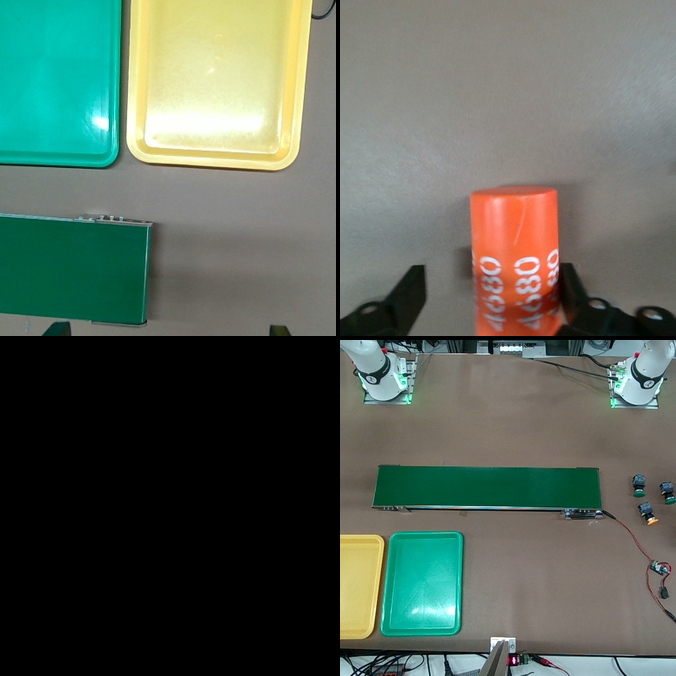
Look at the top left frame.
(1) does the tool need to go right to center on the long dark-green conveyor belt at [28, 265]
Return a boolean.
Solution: false
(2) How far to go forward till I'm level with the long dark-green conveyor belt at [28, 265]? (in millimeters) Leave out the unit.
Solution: 330
